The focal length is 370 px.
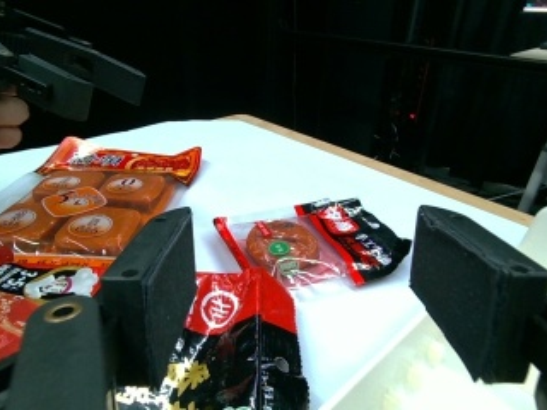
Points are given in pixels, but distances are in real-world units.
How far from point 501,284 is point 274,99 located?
1.573 meters

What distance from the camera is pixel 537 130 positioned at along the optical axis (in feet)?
5.810

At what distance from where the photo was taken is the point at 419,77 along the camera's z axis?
6.351 feet

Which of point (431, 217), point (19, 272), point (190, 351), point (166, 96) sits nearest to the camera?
point (431, 217)

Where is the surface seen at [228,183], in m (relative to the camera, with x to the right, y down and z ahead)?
(-0.055, -0.026, 0.451)

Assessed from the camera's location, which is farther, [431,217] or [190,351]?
[190,351]

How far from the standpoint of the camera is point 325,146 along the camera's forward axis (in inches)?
24.01

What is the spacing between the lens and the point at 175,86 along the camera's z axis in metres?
1.351

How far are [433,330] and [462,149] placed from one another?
207.1 centimetres

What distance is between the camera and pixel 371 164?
0.554 meters

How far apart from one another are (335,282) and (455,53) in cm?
99.2

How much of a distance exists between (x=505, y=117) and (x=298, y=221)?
6.223ft

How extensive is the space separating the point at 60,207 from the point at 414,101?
1.985 m

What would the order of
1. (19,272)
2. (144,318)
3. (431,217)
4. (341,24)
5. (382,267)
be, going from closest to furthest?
1. (144,318)
2. (431,217)
3. (19,272)
4. (382,267)
5. (341,24)

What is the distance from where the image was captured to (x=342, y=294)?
28.9 cm

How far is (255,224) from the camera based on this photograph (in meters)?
0.334

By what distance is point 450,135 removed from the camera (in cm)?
204.5

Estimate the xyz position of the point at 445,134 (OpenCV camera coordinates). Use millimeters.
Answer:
(952, -393, 2059)

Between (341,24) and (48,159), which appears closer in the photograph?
(48,159)

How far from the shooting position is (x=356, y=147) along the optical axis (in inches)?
69.66

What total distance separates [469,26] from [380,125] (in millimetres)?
584

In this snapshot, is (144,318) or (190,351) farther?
(190,351)

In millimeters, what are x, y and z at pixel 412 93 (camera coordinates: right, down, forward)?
(742, -596, 1978)
